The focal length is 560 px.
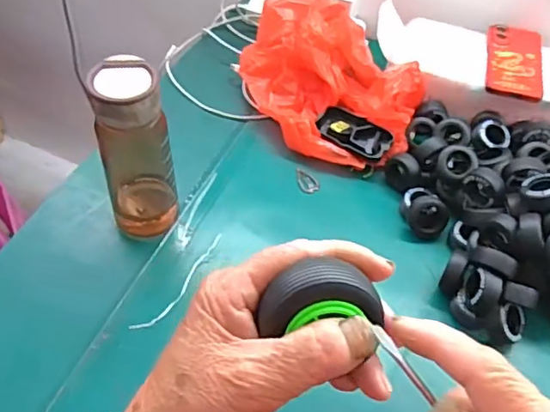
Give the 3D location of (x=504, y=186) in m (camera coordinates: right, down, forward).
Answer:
(0.273, -0.023, 0.658)

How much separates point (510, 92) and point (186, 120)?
0.454 metres

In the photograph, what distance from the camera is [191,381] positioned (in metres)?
0.208

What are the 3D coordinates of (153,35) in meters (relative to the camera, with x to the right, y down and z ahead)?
(-0.267, -0.374, 1.236)

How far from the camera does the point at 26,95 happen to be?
1771mm

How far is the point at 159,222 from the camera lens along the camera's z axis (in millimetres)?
686

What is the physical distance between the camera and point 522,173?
0.659 metres

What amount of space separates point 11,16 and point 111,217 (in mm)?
1203

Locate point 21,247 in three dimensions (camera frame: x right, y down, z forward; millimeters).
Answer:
(-289, 48, 639)

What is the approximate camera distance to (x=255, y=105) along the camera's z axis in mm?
799

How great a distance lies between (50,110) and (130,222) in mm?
1345

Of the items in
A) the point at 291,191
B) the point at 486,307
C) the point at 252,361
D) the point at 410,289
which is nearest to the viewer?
the point at 252,361

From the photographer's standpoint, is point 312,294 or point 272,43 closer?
point 312,294

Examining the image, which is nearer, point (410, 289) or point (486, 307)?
point (486, 307)

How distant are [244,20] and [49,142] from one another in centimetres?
115.6

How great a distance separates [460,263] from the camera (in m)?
0.626

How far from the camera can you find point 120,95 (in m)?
0.539

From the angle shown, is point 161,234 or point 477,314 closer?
point 477,314

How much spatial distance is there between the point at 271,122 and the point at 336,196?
6.05 inches

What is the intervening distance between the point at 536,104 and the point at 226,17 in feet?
1.711

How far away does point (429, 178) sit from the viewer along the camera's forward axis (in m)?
0.734

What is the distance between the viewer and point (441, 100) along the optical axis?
32.35 inches

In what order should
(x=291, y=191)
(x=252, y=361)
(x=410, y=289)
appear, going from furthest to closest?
(x=291, y=191)
(x=410, y=289)
(x=252, y=361)
